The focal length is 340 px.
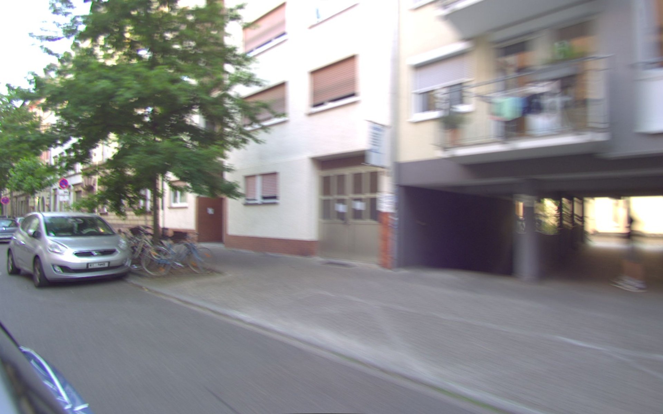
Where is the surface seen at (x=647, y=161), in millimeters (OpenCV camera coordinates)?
(5295, -709, 5683)

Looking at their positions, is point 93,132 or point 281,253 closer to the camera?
point 93,132

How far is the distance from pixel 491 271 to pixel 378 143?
8.86m

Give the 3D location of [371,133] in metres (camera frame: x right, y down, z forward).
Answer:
(1.21, -1.90, 9.31)

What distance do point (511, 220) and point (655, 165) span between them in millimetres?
11737

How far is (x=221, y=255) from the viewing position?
11.8 metres

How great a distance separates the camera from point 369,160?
9783 millimetres

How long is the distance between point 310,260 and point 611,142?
24.8 feet

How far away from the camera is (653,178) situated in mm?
8902

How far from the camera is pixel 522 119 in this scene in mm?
7660

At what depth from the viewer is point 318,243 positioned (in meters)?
11.0

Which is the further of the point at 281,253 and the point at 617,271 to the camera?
the point at 281,253

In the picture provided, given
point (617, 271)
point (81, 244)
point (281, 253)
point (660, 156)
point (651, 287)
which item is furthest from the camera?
point (281, 253)

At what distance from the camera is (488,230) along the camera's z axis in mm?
13996

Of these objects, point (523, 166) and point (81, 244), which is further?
point (81, 244)

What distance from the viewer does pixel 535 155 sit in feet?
22.1

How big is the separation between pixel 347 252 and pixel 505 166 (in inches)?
190

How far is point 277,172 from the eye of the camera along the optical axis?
12032mm

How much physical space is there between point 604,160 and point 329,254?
7.13m

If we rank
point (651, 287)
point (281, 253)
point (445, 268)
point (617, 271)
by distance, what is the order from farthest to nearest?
point (281, 253) → point (445, 268) → point (617, 271) → point (651, 287)

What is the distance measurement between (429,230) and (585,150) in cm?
441

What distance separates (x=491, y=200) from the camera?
14425 millimetres

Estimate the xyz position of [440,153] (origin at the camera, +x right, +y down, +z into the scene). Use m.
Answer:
(2.28, -1.02, 6.88)
